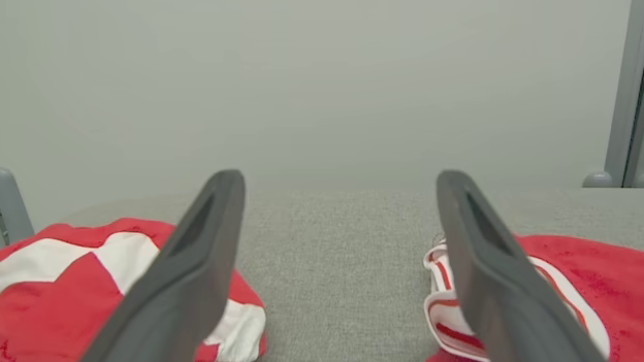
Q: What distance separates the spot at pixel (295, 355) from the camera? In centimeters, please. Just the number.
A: 28.0
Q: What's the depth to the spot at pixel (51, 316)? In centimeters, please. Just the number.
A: 27.5
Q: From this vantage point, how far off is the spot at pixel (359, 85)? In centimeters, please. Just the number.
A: 70.5
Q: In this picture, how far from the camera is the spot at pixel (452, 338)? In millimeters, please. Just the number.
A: 236
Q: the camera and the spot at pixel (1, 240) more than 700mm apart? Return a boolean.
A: True
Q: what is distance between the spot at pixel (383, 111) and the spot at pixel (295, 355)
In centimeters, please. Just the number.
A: 48.9
